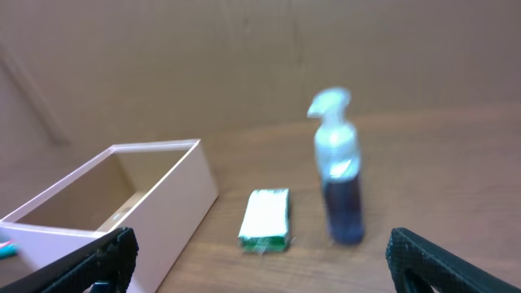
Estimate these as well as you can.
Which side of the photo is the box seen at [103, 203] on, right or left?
left
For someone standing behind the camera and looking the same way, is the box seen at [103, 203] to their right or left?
left
